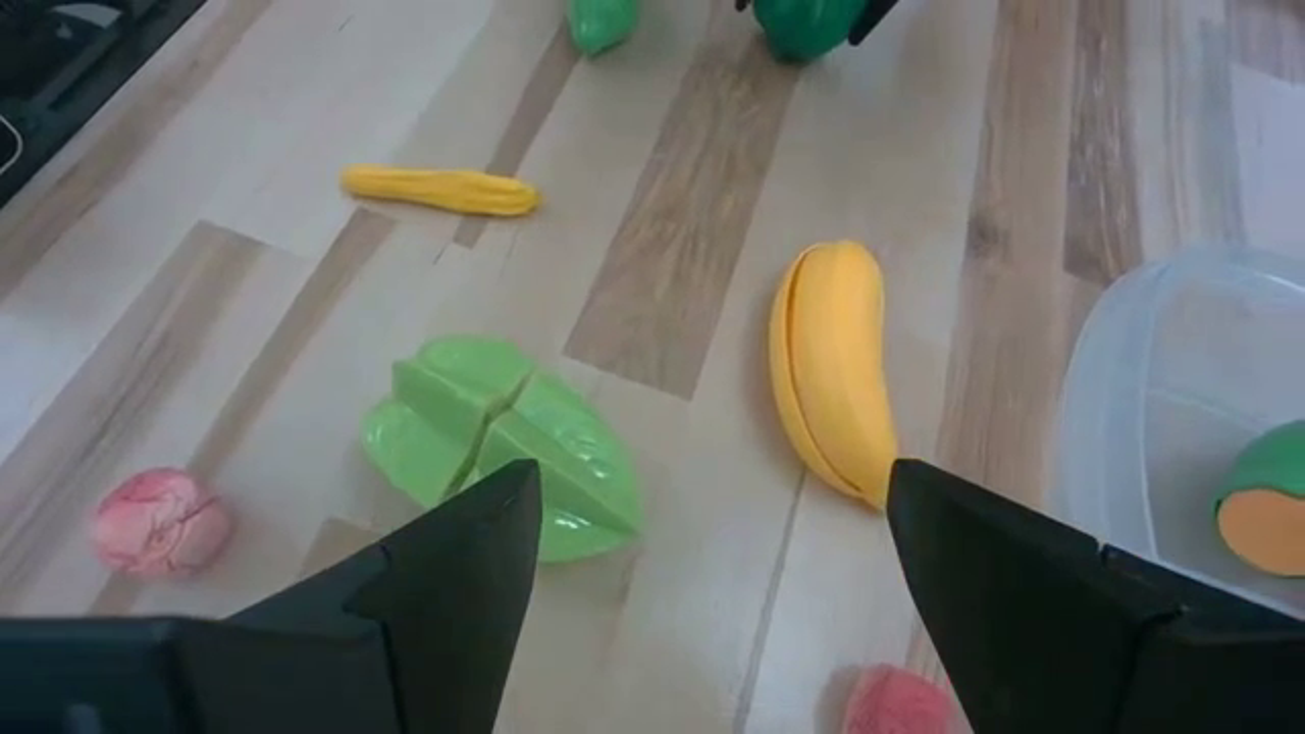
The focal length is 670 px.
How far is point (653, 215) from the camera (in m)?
0.253
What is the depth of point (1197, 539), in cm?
23.0
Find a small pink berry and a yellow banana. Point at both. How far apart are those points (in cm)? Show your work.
Small pink berry: pixel (160, 529), depth ≈ 16.2 cm
Yellow banana: pixel (826, 315), depth ≈ 21.2 cm
Difference across the image ≈ 18.6 cm
Depth difference = 21.2 - 16.2 = 5.0 cm
Distance = √(difference across the image² + depth difference²) = √(18.6² + 5.0²) = 19.3 cm
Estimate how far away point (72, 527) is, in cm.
18.0
